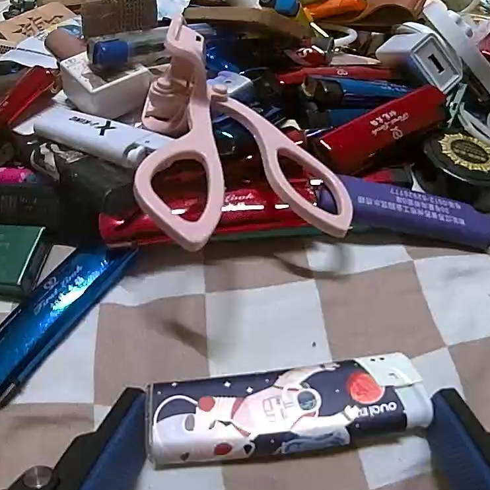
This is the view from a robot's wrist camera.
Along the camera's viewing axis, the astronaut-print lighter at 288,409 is 10.6 cm out.
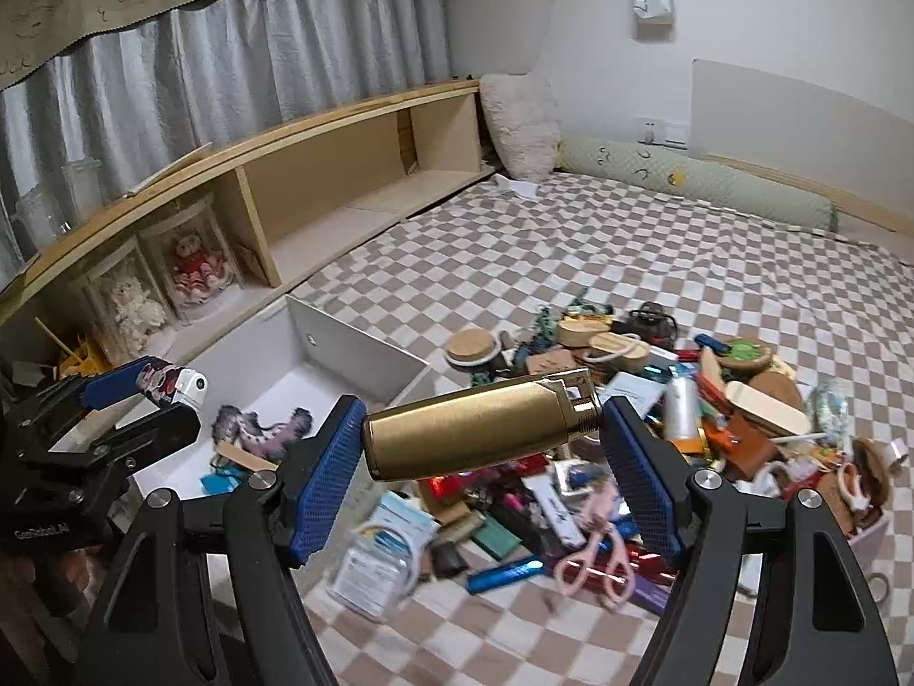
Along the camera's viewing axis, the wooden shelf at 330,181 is 97.7 cm out.
